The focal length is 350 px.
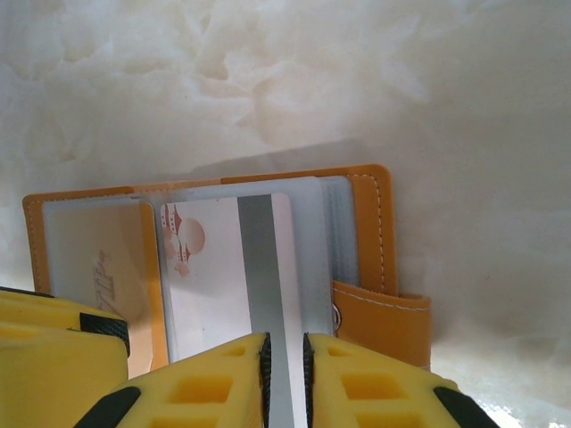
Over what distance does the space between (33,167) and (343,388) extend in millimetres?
184

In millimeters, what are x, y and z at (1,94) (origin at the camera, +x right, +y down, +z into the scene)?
(-145, -63, 178)

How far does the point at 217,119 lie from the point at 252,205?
4.2 cm

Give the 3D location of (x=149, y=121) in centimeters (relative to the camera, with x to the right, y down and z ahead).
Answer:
(-5.6, -4.0, 14.3)

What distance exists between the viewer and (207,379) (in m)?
0.069

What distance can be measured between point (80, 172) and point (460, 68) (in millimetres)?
159

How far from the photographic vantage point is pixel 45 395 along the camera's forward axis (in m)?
0.080

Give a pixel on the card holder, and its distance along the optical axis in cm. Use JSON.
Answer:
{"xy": [374, 214], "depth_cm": 10.8}

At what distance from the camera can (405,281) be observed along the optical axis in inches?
4.37

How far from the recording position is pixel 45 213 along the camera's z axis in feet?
0.520

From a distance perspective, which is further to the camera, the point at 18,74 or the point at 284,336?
the point at 18,74

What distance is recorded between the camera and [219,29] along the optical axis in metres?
0.128

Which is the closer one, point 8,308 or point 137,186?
point 8,308

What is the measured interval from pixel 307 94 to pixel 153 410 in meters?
0.099

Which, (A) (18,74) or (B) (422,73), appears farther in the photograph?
(A) (18,74)

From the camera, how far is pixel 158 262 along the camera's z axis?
13.3 cm

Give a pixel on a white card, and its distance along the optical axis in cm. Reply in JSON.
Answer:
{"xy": [211, 286], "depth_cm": 12.1}

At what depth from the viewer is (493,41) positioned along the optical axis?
96mm

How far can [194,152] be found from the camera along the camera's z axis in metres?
0.136
